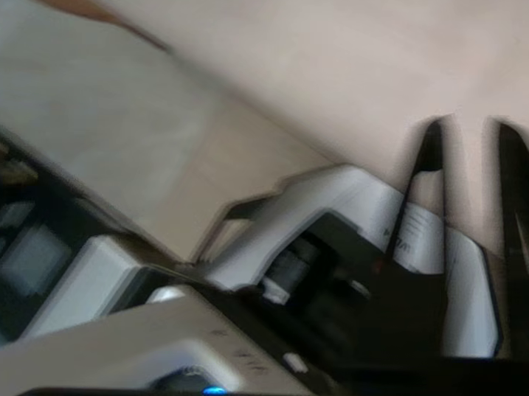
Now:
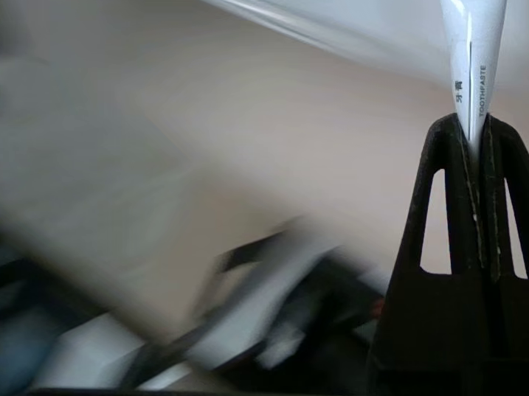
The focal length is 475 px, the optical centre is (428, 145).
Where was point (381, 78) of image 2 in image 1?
[420, 15]
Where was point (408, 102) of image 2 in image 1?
[441, 37]
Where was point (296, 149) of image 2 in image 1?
[343, 68]
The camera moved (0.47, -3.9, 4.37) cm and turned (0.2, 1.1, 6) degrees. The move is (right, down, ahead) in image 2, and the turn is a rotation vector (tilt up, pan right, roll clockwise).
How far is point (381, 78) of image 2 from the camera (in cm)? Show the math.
In image 1: (420, 15)
Lens distortion: small
With the camera's turn undone = (420, 15) rotated by (-0.2, -1.1, -6) degrees = (397, 19)
Parallax in y = 19 - 78 = -59 px
Pixels from centre = 19 - 145 = -126 px
Depth = (focal length × move down - pixels from centre × move ahead) / parallax = (475 × (-3.9) - (-126) × 4.37) / (-59) = (-1852.5 - (-550.62)) / (-59) = -1301.88 / (-59) = 22.1 cm
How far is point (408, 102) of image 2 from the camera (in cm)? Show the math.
In image 1: (441, 37)
Lens distortion: small
With the camera's turn undone = (441, 37) rotated by (-0.2, -1.1, -6) degrees = (421, 38)
Parallax in y = 38 - 102 = -64 px
Pixels from centre = 38 - 145 = -107 px
Depth = (focal length × move down - pixels from centre × move ahead) / parallax = (475 × (-3.9) - (-107) × 4.37) / (-64) = (-1852.5 - (-467.59)) / (-64) = -1384.91 / (-64) = 21.6 cm
